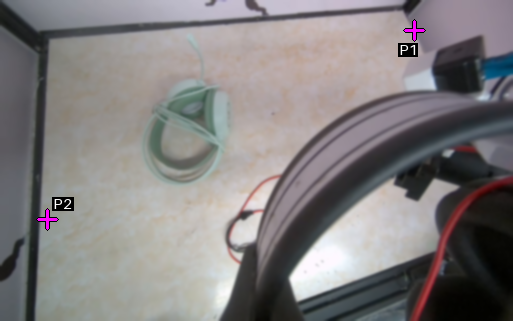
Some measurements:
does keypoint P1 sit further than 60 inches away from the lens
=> No
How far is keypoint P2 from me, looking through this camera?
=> About 14.4 inches
